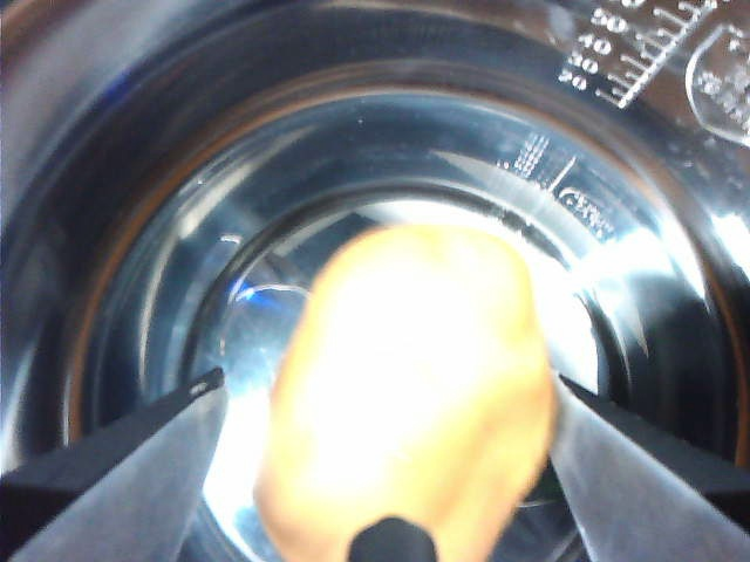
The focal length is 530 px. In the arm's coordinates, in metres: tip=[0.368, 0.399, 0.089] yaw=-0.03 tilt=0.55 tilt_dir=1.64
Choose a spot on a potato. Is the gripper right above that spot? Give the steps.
Potato: at (410, 399)
Going straight down, the gripper lands at: (383, 381)
Offset right in the picture ≈ 0.007 m
Offset up in the picture ≈ -0.003 m
Picture right, in the arm's axes = (cos(yaw), sin(yaw)) = (cos(-0.03), sin(-0.03)) = (1.000, -0.030)
Picture up, in the arm's axes = (-sin(yaw), cos(yaw)) = (0.030, 1.000)
Move = offset right × picture right + offset up × picture up = 0.007 × (1.000, -0.030) + (-0.003) × (0.030, 1.000) = (0.007, -0.003) m
New position = tip + move = (0.368, 0.399) + (0.007, -0.003) = (0.375, 0.396) m
Length of the move = √(0.007² + (-0.003)²) = 0.008 m
Lined up (within 0.02 m)? 0.008 < 0.02, so yes
